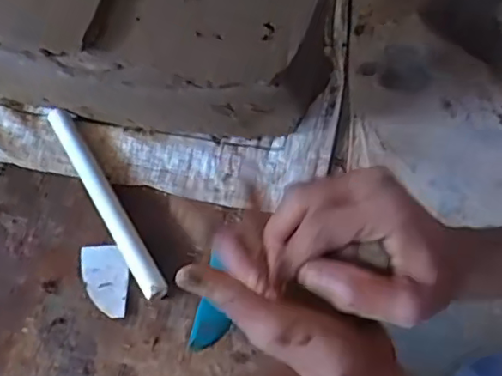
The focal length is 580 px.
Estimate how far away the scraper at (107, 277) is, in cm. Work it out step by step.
Endpoints: (110, 245), (110, 318)
Physical size ≈ 8.1 cm
Size in the image = 318 − 245 = 73 px
Distance = focal length × physical size ÷ size in the image = 580 × 8.1 ÷ 73 = 64.4 cm
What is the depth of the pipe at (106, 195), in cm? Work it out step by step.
Endpoints: (53, 109), (159, 296)
Physical size ≈ 25.2 cm
Size in the image = √((159 − 53)² + (296 − 109)²) = 215 px
Distance = focal length × physical size ÷ size in the image = 580 × 25.2 ÷ 215 = 68.0 cm
